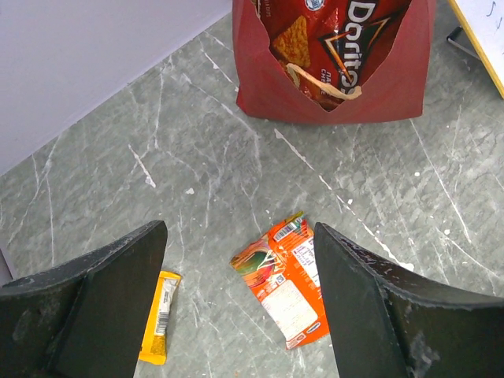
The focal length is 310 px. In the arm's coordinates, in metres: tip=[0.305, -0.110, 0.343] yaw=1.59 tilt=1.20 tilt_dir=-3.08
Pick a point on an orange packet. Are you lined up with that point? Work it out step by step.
Orange packet: pixel (277, 267)
Spot straight below the gripper: (283, 273)
Offset right in the picture ~ -0.007 m
Offset up in the picture ~ 0.008 m
Picture right, in the arm's axes = (cos(yaw), sin(yaw)) = (cos(1.59), sin(1.59)) = (-0.019, 1.000)
Picture up, in the arm's axes = (-sin(yaw), cos(yaw)) = (-1.000, -0.019)
Move = offset right * picture right + offset up * picture up = -0.007 * (-0.019, 1.000) + 0.008 * (-1.000, -0.019) = (-0.008, -0.007) m
New position = tip + move = (0.305, -0.110) + (-0.008, -0.007) = (0.297, -0.117) m
Distance to move = sqrt((-0.008)**2 + (-0.007)**2) = 0.011 m
Lined up (within 0.02 m)? 0.011 < 0.02, so yes
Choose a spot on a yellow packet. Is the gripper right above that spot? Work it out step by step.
Yellow packet: pixel (153, 352)
Spot straight below the gripper: (283, 273)
Offset right in the picture ~ -0.189 m
Offset up in the picture ~ -0.107 m
Picture right, in the arm's axes = (cos(yaw), sin(yaw)) = (cos(1.59), sin(1.59)) = (-0.019, 1.000)
Picture up, in the arm's axes = (-sin(yaw), cos(yaw)) = (-1.000, -0.019)
Move = offset right * picture right + offset up * picture up = -0.189 * (-0.019, 1.000) + (-0.107) * (-1.000, -0.019) = (0.111, -0.187) m
New position = tip + move = (0.305, -0.110) + (0.111, -0.187) = (0.416, -0.297) m
Distance to move = sqrt(0.111**2 + (-0.187)**2) = 0.217 m
Lined up (within 0.02 m)? 0.217 >= 0.02, so no
